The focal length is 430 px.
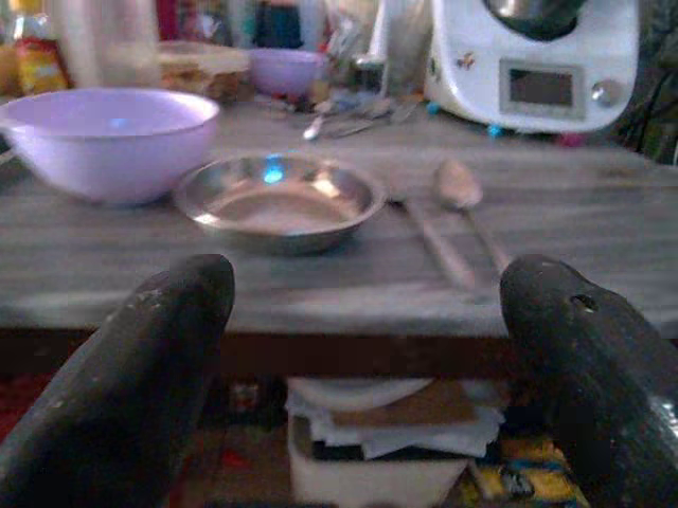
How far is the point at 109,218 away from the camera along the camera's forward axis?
0.31 m

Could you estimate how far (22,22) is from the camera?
1.537 feet

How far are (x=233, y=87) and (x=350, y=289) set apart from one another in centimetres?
44.9

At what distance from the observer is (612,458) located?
0.211ft

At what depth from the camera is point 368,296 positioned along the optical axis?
0.861ft

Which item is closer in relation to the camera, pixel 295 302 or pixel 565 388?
pixel 565 388

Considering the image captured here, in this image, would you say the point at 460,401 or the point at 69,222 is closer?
the point at 69,222

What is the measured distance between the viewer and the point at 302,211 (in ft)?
1.10

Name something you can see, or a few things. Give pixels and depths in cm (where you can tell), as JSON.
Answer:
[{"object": "dish", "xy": [278, 197], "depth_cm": 34.4}, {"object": "bowl", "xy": [107, 141]}]

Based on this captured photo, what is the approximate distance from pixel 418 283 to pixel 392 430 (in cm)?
50.9

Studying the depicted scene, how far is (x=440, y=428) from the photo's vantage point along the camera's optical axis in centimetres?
71.3

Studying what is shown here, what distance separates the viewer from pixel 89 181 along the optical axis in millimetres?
278

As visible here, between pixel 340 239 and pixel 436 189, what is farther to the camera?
pixel 436 189

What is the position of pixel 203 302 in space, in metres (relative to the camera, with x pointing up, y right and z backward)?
(-0.009, -0.026, -0.080)

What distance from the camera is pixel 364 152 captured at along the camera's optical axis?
19.30 inches

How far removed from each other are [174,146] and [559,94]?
0.54 meters

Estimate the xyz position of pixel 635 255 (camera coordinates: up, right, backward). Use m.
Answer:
(0.000, 0.228, -0.336)

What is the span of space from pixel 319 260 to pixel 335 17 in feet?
1.91
